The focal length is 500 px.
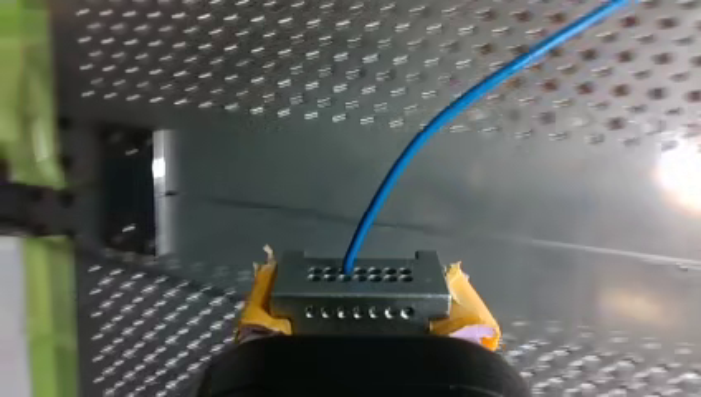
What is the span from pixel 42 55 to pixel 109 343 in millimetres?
235

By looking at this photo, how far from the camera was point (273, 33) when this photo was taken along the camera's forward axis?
1.111ft

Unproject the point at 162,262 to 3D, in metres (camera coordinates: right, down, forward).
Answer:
(-0.149, 0.039, 0.392)

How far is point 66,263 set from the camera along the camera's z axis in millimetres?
414

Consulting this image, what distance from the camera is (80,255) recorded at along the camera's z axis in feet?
1.34

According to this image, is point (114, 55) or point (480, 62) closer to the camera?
point (480, 62)

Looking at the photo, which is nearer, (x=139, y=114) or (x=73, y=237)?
(x=139, y=114)

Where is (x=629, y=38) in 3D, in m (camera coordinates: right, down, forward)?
(0.161, -0.101, 0.291)

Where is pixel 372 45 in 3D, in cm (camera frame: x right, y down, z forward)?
(1.3, -10.9, 32.5)

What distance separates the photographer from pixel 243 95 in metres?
0.35

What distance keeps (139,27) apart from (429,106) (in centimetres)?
21.6

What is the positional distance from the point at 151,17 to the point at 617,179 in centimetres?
33.2

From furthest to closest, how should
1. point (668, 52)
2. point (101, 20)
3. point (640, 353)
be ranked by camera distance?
point (101, 20)
point (640, 353)
point (668, 52)

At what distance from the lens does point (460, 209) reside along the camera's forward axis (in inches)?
13.01

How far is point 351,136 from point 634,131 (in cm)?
17.4

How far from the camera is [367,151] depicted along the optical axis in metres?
0.34

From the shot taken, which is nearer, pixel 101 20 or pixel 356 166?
pixel 356 166

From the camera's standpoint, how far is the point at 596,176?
0.31 m

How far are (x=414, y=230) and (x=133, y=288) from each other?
0.23 meters

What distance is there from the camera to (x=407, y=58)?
0.32 m

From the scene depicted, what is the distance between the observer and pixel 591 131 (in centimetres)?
30.4

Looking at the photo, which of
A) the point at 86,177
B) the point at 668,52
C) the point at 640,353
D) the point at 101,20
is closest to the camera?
the point at 668,52

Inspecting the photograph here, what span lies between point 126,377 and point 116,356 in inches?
0.79
